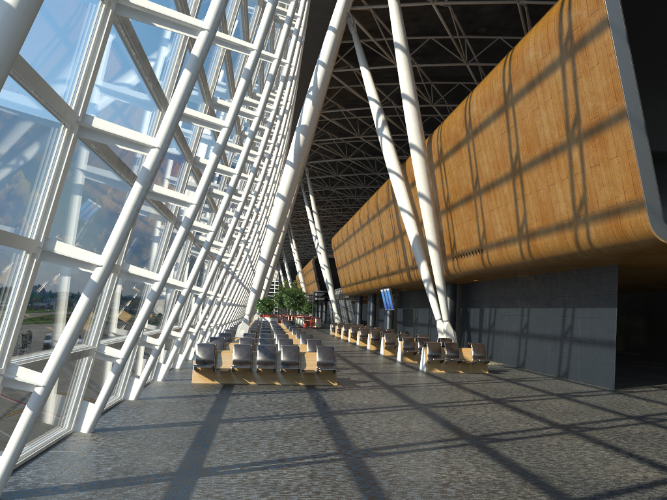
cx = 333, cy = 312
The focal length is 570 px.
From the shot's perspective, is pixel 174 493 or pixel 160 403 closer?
pixel 174 493

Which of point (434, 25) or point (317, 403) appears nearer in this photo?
point (317, 403)

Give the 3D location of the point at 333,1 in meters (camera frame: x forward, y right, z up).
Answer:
(22.95, -0.01, 12.42)

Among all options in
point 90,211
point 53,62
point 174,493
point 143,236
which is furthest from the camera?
point 143,236

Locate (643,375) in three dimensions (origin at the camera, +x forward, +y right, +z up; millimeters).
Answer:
(17773, 9606, -1951)

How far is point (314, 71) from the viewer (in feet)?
62.5

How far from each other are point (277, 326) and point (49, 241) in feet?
76.2

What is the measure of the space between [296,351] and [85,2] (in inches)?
365

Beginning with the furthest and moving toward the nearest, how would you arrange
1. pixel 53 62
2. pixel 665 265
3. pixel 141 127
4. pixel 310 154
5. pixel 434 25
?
pixel 310 154 > pixel 434 25 > pixel 665 265 > pixel 141 127 > pixel 53 62

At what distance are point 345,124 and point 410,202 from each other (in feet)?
88.3

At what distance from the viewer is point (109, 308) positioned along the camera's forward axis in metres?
7.58

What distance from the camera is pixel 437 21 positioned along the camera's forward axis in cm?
3095

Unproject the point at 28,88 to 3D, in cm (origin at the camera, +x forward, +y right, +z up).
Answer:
(406, -215, 158)

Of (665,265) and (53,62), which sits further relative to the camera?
(665,265)

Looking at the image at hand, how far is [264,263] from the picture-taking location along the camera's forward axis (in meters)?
20.2

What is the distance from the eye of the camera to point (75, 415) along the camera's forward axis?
7.48 m

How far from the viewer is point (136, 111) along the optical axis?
21.7 ft

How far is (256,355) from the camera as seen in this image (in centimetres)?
1311

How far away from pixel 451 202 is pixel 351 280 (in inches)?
965

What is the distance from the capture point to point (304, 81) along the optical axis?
31.1m

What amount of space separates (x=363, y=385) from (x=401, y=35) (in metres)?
12.4

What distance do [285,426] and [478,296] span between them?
16.2 metres

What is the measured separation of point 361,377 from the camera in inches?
585
